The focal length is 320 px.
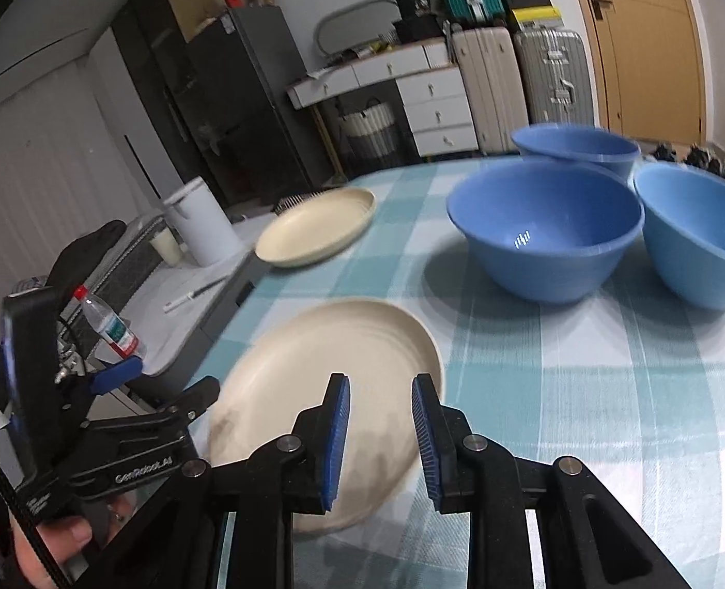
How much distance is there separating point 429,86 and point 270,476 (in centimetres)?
172.3

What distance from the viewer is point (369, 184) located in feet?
1.879

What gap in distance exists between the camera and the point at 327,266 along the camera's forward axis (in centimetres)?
40.1

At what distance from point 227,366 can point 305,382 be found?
119 millimetres

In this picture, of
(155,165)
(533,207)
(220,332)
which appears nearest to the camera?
(533,207)

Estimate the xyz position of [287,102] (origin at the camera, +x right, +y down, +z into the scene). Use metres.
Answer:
(-0.486, -1.204, 1.691)

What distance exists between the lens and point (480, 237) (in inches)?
7.78

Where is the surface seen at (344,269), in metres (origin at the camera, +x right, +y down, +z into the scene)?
(-0.022, -0.030, 0.383)

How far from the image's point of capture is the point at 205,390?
180 mm

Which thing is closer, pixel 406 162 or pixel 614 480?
pixel 614 480

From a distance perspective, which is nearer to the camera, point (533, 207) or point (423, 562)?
point (423, 562)

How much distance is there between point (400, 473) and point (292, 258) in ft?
0.965

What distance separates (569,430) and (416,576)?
132 mm

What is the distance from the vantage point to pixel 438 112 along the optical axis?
142.9 centimetres

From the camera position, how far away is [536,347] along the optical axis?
0.213 meters

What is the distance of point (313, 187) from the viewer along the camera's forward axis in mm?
2013

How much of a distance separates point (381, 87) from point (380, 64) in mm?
434

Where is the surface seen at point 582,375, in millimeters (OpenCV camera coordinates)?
(155, 56, 181)

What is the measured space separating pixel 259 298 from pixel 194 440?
0.661ft

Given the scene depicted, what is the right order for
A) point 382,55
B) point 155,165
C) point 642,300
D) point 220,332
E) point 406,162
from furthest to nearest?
point 155,165 > point 406,162 > point 382,55 > point 220,332 > point 642,300

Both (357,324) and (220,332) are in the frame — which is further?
(220,332)

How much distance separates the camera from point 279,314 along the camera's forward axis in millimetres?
361

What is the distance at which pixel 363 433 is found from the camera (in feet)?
0.689
